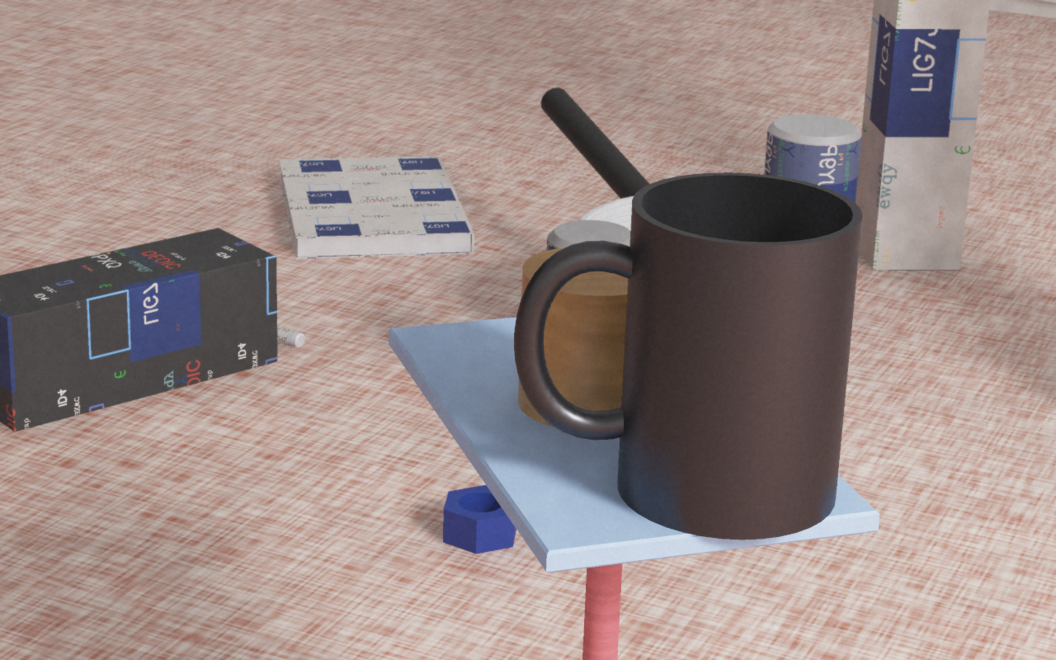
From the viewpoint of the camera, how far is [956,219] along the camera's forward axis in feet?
5.24

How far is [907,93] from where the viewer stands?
1.56 metres

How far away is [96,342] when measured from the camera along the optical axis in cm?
130.8

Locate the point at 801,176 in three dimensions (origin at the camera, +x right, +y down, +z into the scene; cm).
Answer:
(19.0, -10.7, 150.4)

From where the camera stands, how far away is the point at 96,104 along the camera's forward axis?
6.410 feet

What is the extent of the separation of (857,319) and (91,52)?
940 millimetres

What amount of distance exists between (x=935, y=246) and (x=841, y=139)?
0.500 feet

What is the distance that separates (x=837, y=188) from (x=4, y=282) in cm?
57.3

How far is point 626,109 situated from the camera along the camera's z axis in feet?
6.55

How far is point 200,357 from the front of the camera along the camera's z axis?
4.472 ft

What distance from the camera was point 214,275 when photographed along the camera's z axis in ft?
4.43

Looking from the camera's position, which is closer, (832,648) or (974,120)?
(832,648)

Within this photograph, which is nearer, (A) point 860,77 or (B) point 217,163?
(B) point 217,163

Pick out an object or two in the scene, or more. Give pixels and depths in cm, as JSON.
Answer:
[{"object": "nut", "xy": [476, 521], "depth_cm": 115.7}, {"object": "box", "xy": [133, 324], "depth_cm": 132.2}]

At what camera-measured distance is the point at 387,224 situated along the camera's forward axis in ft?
5.30

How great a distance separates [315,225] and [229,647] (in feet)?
1.95

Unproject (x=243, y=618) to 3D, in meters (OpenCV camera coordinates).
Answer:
(-0.144, 0.146, 1.091)
